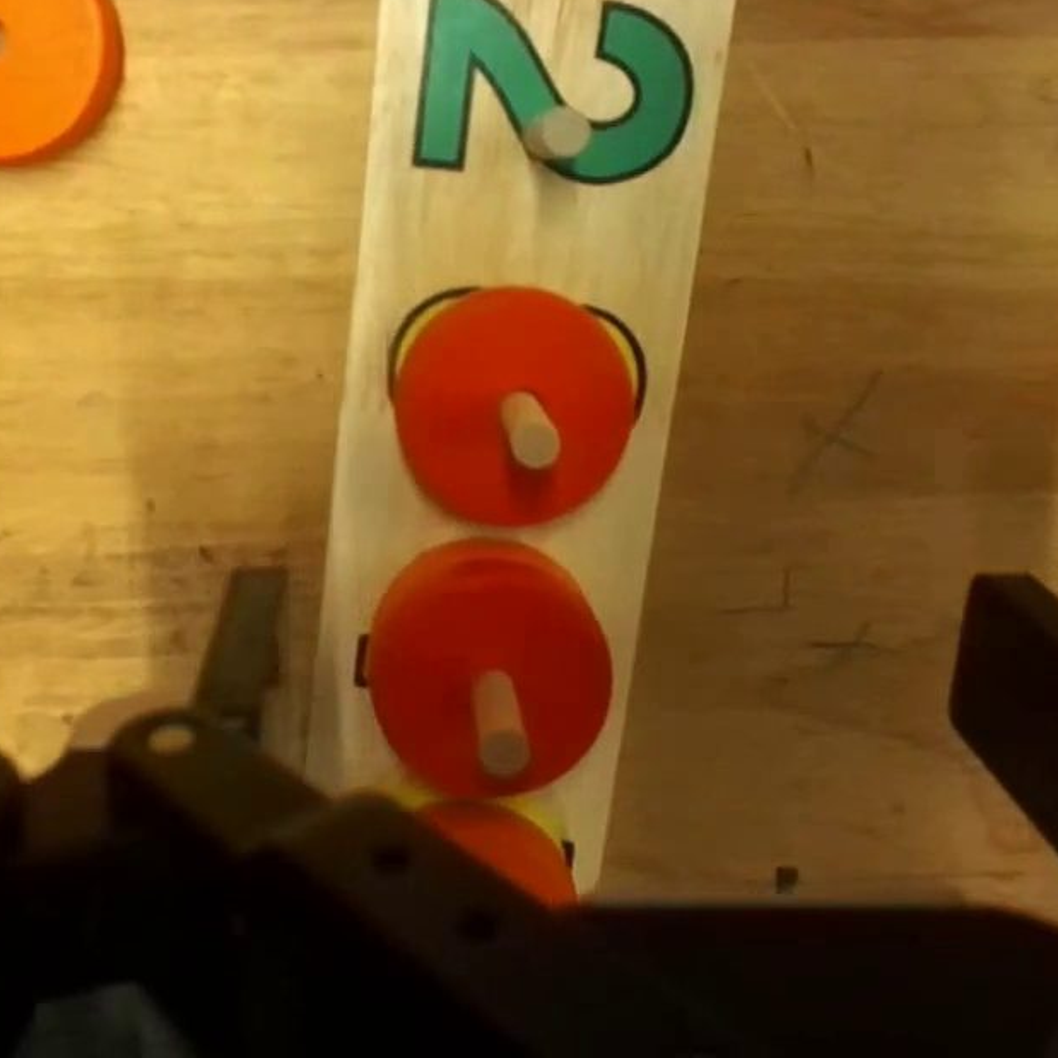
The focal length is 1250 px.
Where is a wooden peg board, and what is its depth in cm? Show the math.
Pixel: (611, 236)
Edges: (350, 322), (681, 363)
Size in pixels = √((681 − 350)² + (363 − 322)²) = 334 px
Real size ≈ 5.3 cm
Distance from the camera = focal length × real size ÷ size in pixels = 1250 × 5.3 ÷ 334 = 19.8 cm
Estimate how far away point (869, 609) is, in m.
0.22
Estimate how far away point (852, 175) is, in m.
0.21
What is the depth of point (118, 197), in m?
0.20
